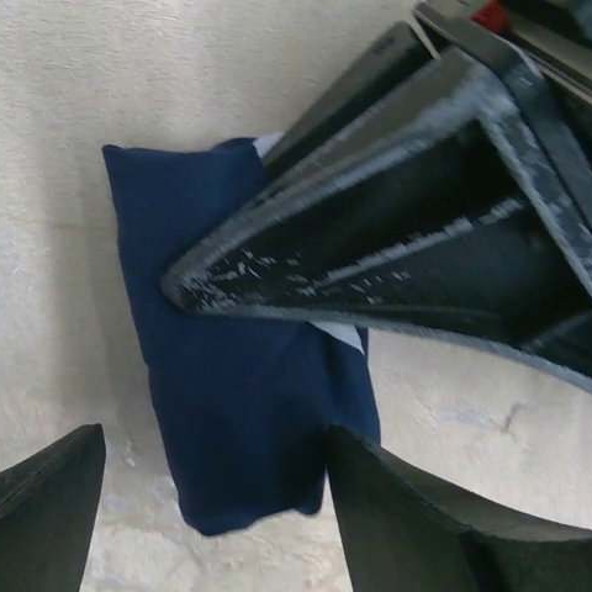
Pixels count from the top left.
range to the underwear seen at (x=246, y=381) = 0.144 meters
